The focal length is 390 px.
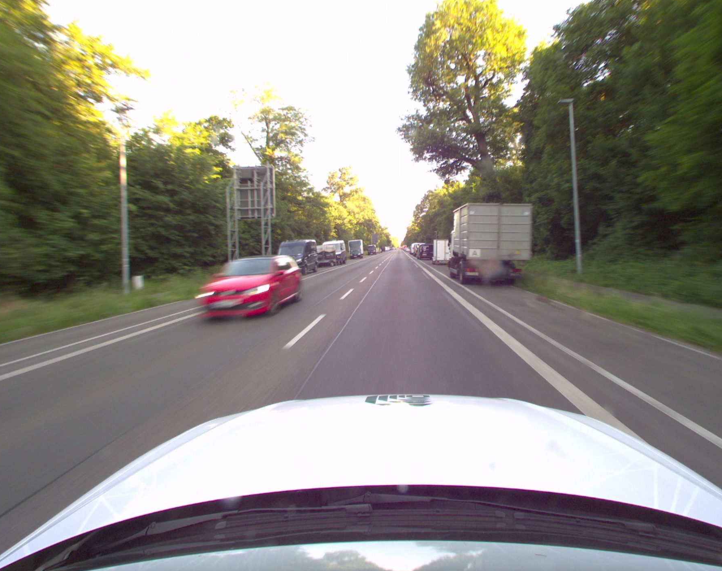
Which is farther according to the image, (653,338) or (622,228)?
(622,228)

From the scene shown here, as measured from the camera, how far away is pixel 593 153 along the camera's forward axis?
18.1 meters

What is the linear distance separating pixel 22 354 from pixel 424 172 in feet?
112

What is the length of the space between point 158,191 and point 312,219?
3468cm

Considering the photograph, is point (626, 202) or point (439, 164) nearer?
point (626, 202)

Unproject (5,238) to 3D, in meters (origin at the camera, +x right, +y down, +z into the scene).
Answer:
(-12.02, -1.66, 14.37)

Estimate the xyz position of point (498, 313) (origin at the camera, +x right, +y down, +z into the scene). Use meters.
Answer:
(3.21, 0.62, 9.02)

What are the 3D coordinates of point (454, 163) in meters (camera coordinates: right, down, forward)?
(9.67, -12.28, 38.65)

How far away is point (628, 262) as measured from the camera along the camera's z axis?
16.1m

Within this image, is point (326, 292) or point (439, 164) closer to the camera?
point (326, 292)

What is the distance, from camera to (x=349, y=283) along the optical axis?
1789 cm

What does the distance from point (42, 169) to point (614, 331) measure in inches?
822

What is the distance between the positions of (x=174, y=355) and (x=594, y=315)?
842 centimetres

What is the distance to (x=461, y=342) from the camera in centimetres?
639

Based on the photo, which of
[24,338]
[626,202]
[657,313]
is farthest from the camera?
[626,202]

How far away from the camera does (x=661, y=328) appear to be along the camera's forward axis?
691 cm

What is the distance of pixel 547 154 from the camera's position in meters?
21.9

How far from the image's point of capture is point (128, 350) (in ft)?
23.4

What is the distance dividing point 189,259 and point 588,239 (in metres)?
24.8

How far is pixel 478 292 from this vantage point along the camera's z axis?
13.4 meters

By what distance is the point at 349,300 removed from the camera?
12.0 m

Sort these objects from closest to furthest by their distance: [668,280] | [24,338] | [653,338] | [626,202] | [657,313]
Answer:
[653,338] → [657,313] → [24,338] → [668,280] → [626,202]

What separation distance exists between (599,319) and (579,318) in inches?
15.7
